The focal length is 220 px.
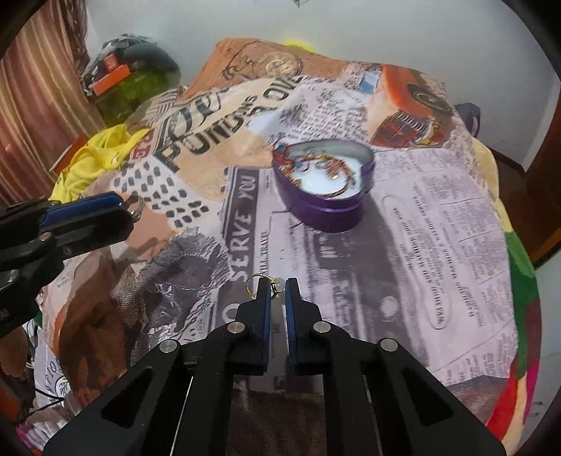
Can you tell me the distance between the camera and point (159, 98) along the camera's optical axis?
0.834 meters

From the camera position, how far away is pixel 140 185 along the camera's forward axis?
7.37 inches

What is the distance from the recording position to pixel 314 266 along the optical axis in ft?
0.497

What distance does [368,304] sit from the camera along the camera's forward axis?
0.128 meters

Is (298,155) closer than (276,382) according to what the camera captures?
No

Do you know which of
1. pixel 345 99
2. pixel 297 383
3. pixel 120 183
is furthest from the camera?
pixel 345 99

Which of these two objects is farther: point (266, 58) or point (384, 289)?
point (266, 58)

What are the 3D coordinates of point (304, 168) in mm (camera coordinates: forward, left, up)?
(200, -29, 61)

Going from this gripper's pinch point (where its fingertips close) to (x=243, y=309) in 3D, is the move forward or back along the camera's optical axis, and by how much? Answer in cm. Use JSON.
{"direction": "back", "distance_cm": 3.8}

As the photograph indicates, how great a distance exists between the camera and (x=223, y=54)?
477mm

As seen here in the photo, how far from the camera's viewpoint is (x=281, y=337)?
122mm

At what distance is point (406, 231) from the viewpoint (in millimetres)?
158

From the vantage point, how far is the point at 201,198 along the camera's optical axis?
0.647 ft

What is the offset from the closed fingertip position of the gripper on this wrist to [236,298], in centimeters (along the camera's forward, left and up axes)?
(1.3, 2.7, -0.9)

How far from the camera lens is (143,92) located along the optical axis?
3.641 feet

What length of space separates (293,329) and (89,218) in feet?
0.342

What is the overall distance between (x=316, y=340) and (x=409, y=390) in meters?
0.041

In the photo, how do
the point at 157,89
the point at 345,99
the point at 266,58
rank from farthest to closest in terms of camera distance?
1. the point at 157,89
2. the point at 266,58
3. the point at 345,99

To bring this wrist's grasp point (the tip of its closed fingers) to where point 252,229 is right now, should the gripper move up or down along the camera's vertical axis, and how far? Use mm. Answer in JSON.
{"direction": "up", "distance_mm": 39}

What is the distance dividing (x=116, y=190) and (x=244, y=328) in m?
0.200

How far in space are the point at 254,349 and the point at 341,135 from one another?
260mm

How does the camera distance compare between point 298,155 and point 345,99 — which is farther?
point 345,99

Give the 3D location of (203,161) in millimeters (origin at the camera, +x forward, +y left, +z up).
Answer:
(217, 76, 76)

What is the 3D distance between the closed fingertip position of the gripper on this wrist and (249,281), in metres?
0.030

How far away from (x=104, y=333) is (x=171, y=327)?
2.57 inches

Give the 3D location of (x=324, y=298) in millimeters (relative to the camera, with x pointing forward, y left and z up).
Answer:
(137, -34, -44)

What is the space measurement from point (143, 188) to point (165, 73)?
68.22 inches
